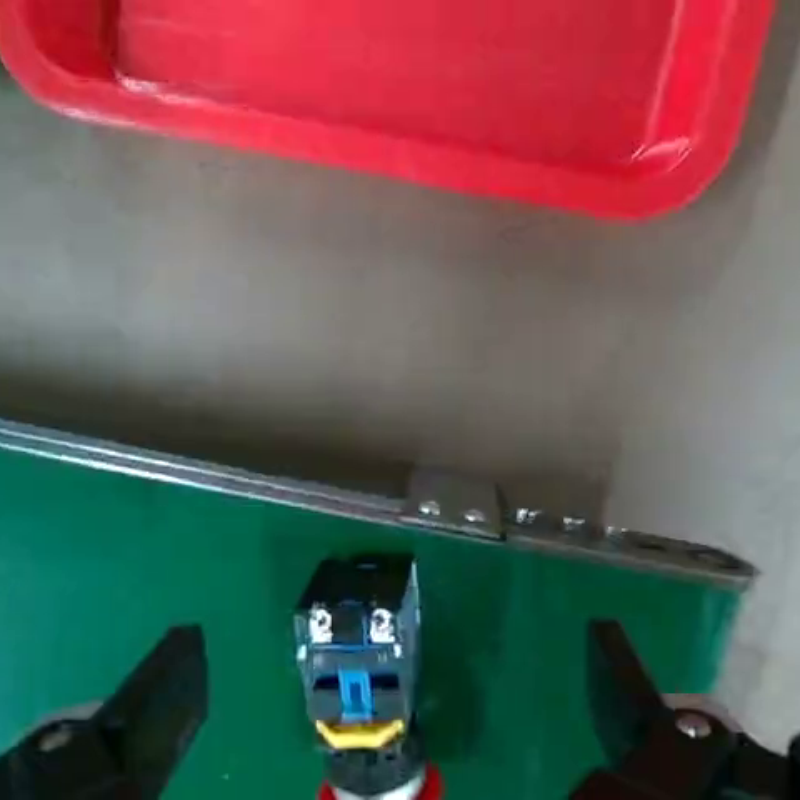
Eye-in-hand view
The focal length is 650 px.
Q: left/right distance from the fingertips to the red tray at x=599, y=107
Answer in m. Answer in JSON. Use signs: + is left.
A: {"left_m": -0.069}
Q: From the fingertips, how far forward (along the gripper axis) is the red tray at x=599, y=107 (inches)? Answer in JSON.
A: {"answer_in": 4.2}
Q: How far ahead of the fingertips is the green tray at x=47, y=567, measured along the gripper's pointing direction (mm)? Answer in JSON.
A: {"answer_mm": 59}
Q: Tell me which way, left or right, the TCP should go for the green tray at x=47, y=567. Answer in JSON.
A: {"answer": "left"}
